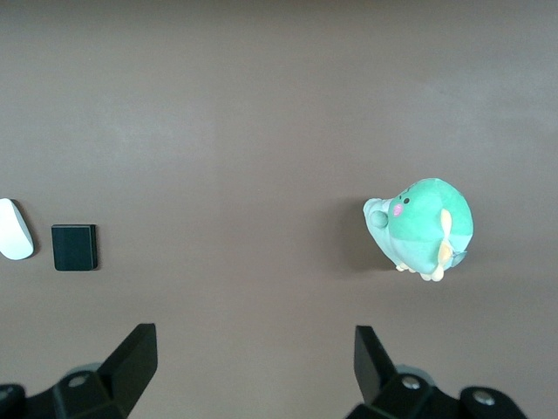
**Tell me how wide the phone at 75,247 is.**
7.8 centimeters

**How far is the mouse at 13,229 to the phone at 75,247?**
11.8 centimeters

